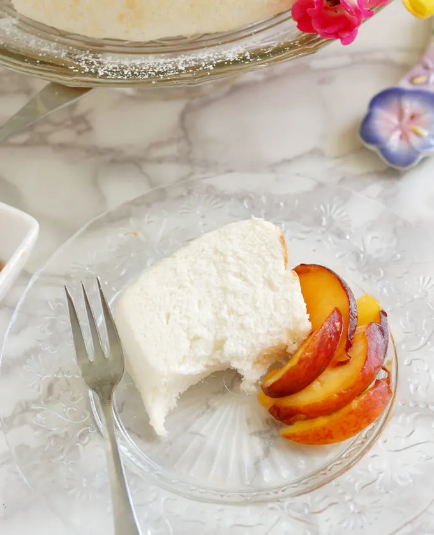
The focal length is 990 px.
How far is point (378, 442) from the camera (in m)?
0.406
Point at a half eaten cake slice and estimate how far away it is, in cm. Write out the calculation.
Position in the image: (210, 314)
Edges: (132, 375), (285, 255)
Size in pixels = √((285 − 132)² + (375 − 255)²) = 194 px
Actual size ≈ 8.4 cm
Depth = focal length × actual size ÷ size in pixels = 990 × 8.4 ÷ 194 = 42.9 cm
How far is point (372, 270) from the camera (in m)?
0.453
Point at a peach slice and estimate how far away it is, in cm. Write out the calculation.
Position in the image: (334, 380)
Edges: (279, 421), (385, 343)
Size in pixels = √((385 − 279)² + (421 − 343)²) = 132 px
Actual size ≈ 5.3 cm
Depth = focal length × actual size ÷ size in pixels = 990 × 5.3 ÷ 132 = 39.8 cm
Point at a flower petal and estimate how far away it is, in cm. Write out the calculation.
Position in the image: (400, 155)
Edges: (378, 151), (420, 158)
Size in pixels = √((420 − 378)² + (158 − 151)²) = 43 px
Actual size ≈ 2.1 cm
Depth = focal length × actual size ÷ size in pixels = 990 × 2.1 ÷ 43 = 48.3 cm
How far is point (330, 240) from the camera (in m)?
0.464
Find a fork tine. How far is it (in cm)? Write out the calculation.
Position in the image: (93, 329)
Edges: (82, 282), (101, 361)
Size in pixels = √((101 − 82)² + (361 − 282)²) = 81 px
Actual size ≈ 3.5 cm
Depth = focal length × actual size ÷ size in pixels = 990 × 3.5 ÷ 81 = 42.8 cm
